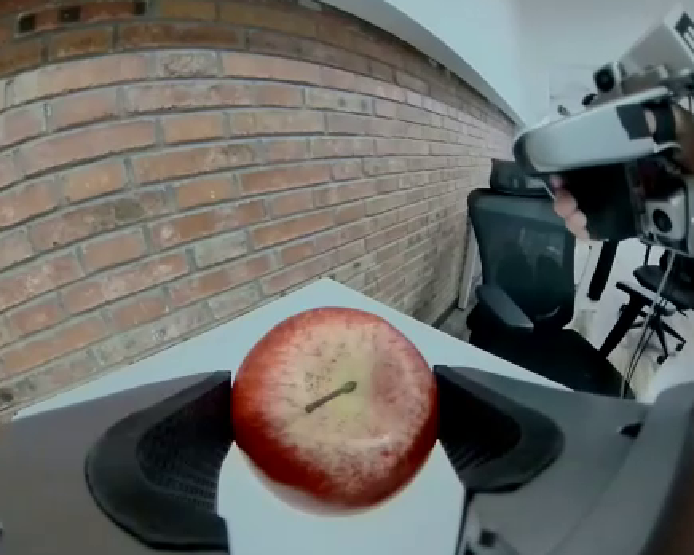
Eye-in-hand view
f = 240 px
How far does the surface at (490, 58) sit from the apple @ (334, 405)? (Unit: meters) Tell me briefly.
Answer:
The distance of the apple @ (334, 405) from the surface at (490, 58) is about 1.556 m.
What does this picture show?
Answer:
A gripper holds a red apple over a white surface beside a brick wall, with a black office chair and another handheld device in the background.
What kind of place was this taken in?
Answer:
It is an indoor room that looks like an office or workspace, with a brick wall and a white tabletop.
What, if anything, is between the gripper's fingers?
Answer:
The gripper is holding a red apple with a short stem.
